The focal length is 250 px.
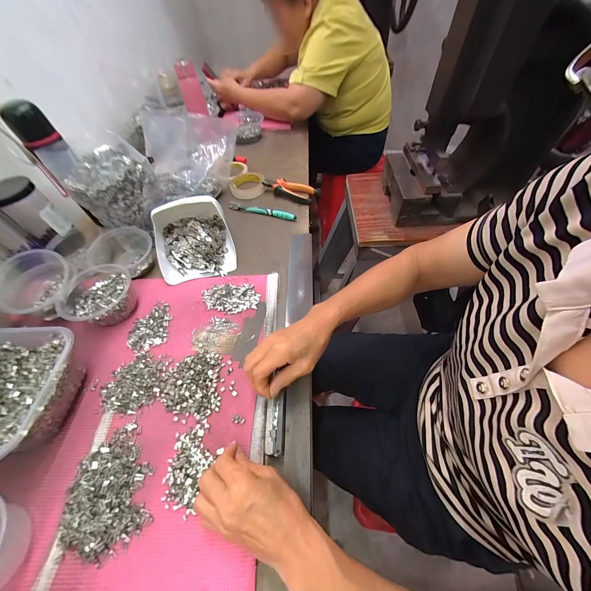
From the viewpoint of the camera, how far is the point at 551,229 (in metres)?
0.220

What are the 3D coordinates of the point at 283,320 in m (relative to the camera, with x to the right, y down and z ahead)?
(-0.022, 0.044, 0.442)

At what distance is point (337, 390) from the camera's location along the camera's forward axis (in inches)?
21.91

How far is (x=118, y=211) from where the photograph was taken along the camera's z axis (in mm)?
501

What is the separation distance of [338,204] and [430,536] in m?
1.203

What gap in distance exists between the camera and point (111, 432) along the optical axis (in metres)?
0.348

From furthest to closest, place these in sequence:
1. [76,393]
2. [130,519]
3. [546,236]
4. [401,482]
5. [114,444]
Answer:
[401,482] > [76,393] > [114,444] > [130,519] > [546,236]

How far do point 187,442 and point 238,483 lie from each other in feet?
0.409

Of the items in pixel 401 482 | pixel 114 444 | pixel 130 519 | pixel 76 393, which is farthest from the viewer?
pixel 401 482

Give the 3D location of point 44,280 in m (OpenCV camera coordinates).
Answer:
(-0.475, -0.029, 0.472)

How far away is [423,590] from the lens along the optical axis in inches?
27.66

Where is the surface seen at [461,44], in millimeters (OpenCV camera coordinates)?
(278, -421, 419)

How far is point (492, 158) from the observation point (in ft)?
1.689

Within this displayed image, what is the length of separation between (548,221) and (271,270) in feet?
1.340

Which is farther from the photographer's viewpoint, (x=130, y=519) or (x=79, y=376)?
(x=79, y=376)

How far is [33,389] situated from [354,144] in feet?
4.145

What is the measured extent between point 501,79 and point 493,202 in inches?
10.11

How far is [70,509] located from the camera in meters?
0.297

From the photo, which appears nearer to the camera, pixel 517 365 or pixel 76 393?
pixel 517 365

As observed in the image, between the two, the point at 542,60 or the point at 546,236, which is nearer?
the point at 546,236

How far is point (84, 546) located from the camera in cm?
27.7

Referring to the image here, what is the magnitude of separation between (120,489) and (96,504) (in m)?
0.026

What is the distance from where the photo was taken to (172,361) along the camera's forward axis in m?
0.404
